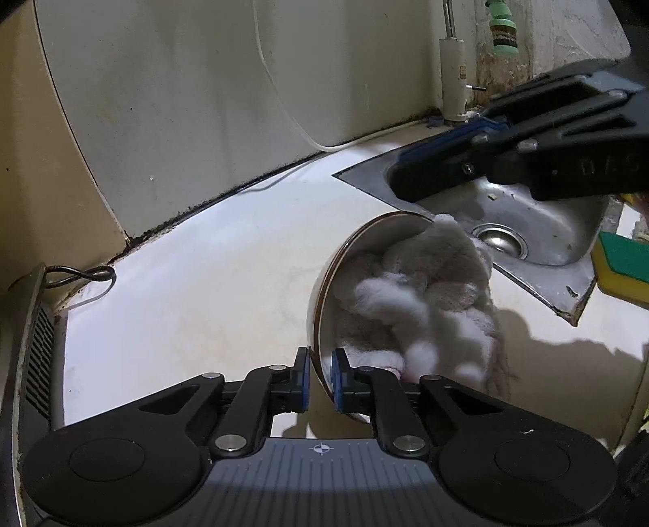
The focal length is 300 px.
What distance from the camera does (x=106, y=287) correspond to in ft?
1.086

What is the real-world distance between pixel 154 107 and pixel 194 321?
0.897 feet

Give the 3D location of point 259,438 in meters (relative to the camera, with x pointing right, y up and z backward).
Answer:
(-0.014, -0.037, -0.063)

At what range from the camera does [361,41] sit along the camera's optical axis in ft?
1.267

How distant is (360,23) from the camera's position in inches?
14.27

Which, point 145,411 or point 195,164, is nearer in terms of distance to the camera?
point 145,411

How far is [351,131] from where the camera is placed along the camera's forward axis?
19.25 inches

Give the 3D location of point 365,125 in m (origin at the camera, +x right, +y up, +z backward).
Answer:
(0.080, 0.283, -0.498)

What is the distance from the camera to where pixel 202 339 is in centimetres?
25.3

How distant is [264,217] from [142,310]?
0.609ft

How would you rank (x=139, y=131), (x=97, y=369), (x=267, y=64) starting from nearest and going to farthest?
1. (x=97, y=369)
2. (x=139, y=131)
3. (x=267, y=64)

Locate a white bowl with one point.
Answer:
(315, 300)

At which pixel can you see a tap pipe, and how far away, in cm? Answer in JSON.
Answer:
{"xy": [452, 77], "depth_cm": 45.7}

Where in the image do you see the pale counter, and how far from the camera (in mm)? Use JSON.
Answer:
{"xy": [202, 283], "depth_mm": 305}

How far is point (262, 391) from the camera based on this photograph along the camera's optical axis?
0.088 meters

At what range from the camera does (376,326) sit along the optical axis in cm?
14.6

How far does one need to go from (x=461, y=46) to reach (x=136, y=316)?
68.9 cm

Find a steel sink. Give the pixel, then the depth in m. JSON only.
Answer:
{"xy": [527, 211], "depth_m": 0.496}

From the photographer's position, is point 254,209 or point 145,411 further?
point 254,209

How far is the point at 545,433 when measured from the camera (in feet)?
0.168

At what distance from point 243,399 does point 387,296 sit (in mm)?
85

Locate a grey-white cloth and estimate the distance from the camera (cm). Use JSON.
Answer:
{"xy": [429, 283], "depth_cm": 14.4}
